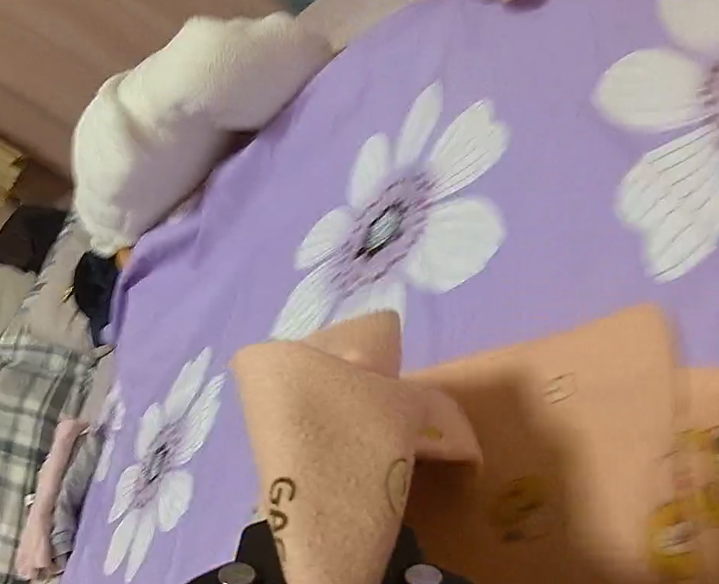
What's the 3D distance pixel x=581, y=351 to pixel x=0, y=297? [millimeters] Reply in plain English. Pixel x=0, y=297 lies at a distance from pixel x=581, y=351 of about 1530 millimeters.
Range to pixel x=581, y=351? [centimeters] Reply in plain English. The distance between the lens and pixel x=581, y=351 is 16.6 centimeters.
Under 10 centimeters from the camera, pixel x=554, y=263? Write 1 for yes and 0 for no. 0
